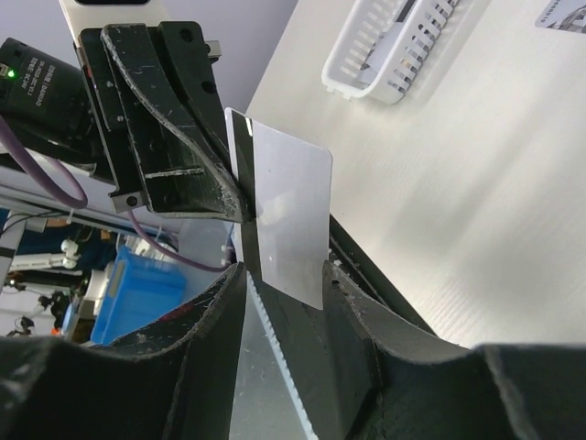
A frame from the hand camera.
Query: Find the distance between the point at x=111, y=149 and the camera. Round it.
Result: 20 cm
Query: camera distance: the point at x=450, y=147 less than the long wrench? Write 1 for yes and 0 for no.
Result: The camera can't see the long wrench from here.
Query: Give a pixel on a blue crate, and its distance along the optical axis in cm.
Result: x=137, y=295, 62 cm
